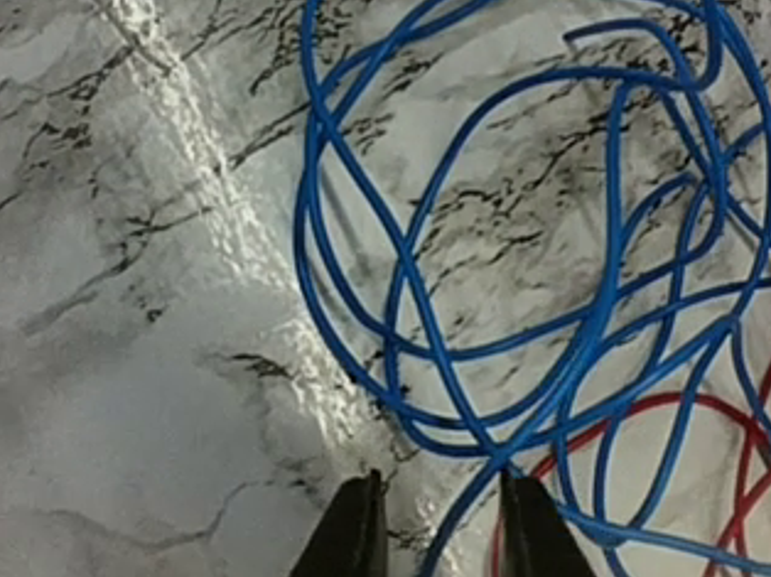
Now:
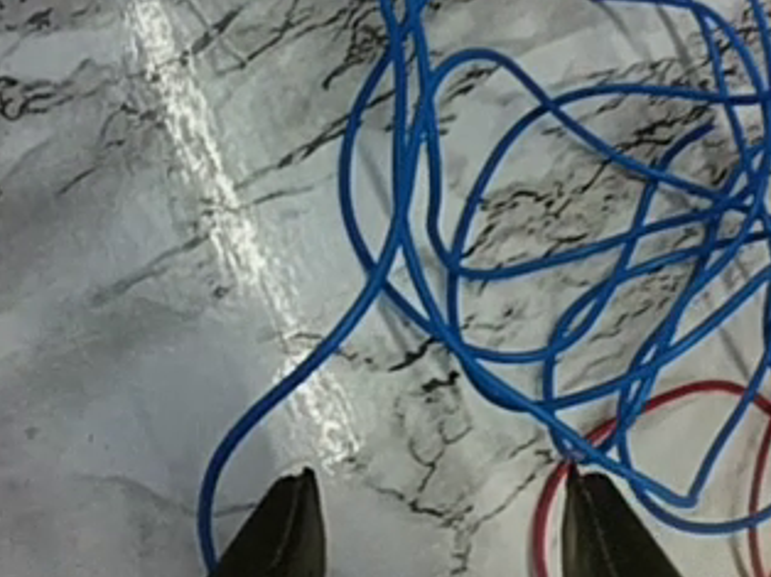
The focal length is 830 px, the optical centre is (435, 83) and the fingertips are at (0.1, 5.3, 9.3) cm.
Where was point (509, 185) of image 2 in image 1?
[454, 185]
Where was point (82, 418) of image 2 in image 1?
[22, 451]
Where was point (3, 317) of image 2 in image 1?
out of view
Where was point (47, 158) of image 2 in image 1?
out of view
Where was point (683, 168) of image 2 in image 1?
[644, 155]
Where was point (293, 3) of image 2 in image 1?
[216, 6]
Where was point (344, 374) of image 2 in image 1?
[286, 394]
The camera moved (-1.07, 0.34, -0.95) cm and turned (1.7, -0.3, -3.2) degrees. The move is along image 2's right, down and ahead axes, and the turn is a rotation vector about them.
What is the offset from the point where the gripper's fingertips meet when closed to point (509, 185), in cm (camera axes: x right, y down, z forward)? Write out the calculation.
Same point in image 1: (454, 185)
Lens distortion: small
Corrected for the turn = (454, 185) rotated by (-1.7, 0.3, 3.2) degrees = (452, 211)
Disparity in x = 452 - 509 = -57 px
Pixels from centre = 452 - 435 = 17 px
Depth = (focal length × move right - pixels from centre × move ahead) / disparity = (830 × (-1.07) - 17 × (-0.95)) / (-57) = (-888.1 - (-16.15)) / (-57) = -871.95 / (-57) = 15.3 cm
Right of the camera = (x - centre x) × depth / focal length = (509 - 435) × 15.3 / 830 = 1.4 cm
Down from the camera = (y - centre y) × depth / focal length = (185 - 83) × 15.3 / 830 = 1.9 cm
From the fingertips = (right, down, depth) - fingertips = (1.4, 1.9, 15.3) - (0.1, 5.3, 9.3) = (1.3, -3.4, 6.0) cm
If I closed now, would that point be between the fingertips? no
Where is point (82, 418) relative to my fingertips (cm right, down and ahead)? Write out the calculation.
Same point in image 1: (22, 451)
Lens distortion: too large to triangulate
Depth by eye ≈ 12.1 cm
Right of the camera ≈ -5.8 cm
Down from the camera ≈ 5.5 cm
From the fingertips = (right, down, depth) - fingertips = (-5.8, 5.5, 12.1) - (0.1, 5.3, 9.3) = (-5.9, 0.2, 2.8) cm
If I closed now, would that point be between the fingertips? no
